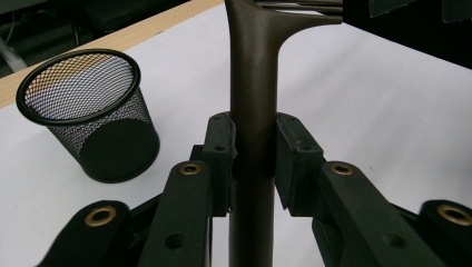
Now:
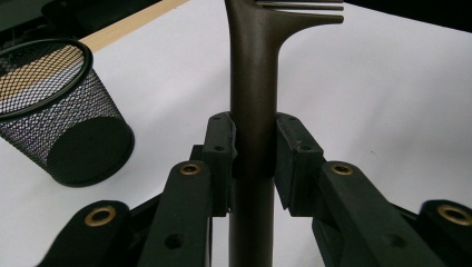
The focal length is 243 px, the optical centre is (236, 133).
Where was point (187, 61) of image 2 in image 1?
[206, 71]
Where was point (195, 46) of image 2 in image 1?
[213, 56]
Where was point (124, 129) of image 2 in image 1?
[150, 132]
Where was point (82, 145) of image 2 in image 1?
[122, 147]
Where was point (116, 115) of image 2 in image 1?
[149, 120]
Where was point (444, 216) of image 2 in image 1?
on the gripper
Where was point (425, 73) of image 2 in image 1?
[420, 100]
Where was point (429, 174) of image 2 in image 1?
[418, 191]
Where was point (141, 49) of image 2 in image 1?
[162, 55]
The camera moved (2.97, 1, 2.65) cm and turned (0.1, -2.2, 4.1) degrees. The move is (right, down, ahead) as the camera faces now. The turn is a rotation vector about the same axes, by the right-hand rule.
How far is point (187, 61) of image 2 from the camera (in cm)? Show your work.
Same point in image 1: (206, 71)
Lens distortion: small
With the camera's turn undone = (206, 71) rotated by (-0.1, 2.2, -4.1) degrees = (211, 74)
Shift in x = 211 - 187 = 24 px
Pixels from centre = 211 - 236 = -25 px
Depth = (focal length * move right - pixels from centre * move ahead) / shift = (243 * 2.97 - (-25) * 2.65) / 24 = (721.71 - (-66.25)) / 24 = 787.96 / 24 = 32.8 cm
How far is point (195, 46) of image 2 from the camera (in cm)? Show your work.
Same point in image 1: (213, 56)
Lens distortion: small
With the camera's turn undone = (213, 56) rotated by (-0.1, 2.2, -4.1) degrees = (217, 58)
Shift in x = 217 - 195 = 22 px
Pixels from centre = 217 - 236 = -19 px
Depth = (focal length * move right - pixels from centre * move ahead) / shift = (243 * 2.97 - (-19) * 2.65) / 22 = (721.71 - (-50.35)) / 22 = 772.06 / 22 = 35.1 cm
